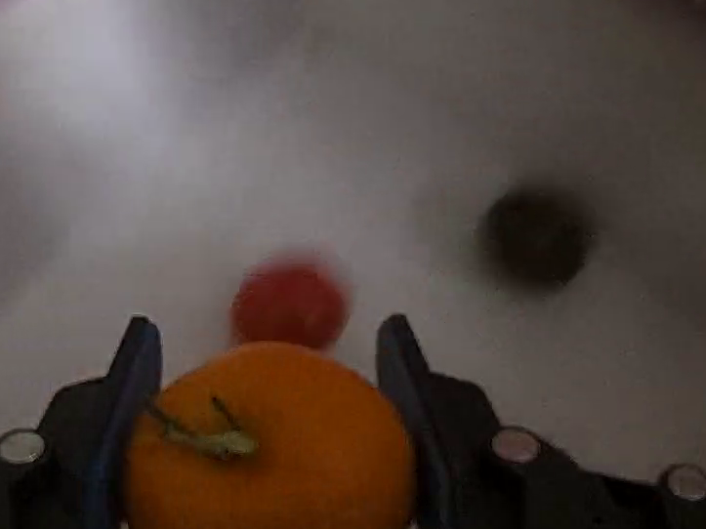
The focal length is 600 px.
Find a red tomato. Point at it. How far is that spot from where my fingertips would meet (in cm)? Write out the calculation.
Where the fingertips would meet: at (270, 342), depth ≈ 13.1 cm
Red tomato: at (292, 302), depth ≈ 19.3 cm
Forward = object depth - fingertip depth = 19.3 - 13.1 = 6.2 cm
Right of the fingertips ≈ 0.7 cm
Down from the fingertips ≈ 0.3 cm
Distance = √(forward² + right² + down²) = √(6.2² + 0.7² + 0.3²) = 6.2 cm
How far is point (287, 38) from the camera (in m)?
0.247
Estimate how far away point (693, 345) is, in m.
0.185
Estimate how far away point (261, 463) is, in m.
0.074
